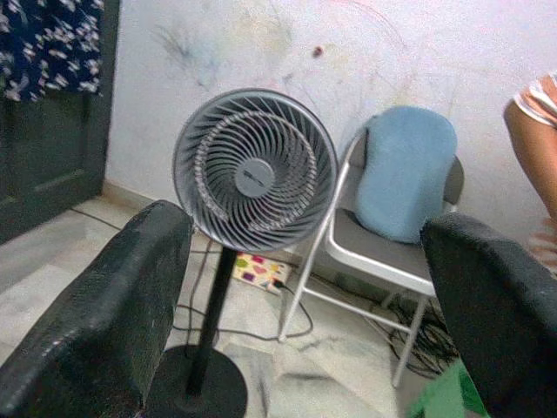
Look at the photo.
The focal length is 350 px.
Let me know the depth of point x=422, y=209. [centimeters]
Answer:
About 113.4 centimeters from the camera.
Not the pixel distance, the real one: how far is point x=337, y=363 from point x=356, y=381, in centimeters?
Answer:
Straight line: 7.4 centimeters.
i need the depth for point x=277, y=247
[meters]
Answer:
Estimated at 0.574 meters.
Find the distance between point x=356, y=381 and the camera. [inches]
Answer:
Roughly 41.6 inches from the viewpoint.
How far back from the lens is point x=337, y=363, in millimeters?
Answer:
1093 millimeters from the camera.
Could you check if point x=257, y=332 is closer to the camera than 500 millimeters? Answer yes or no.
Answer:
No.
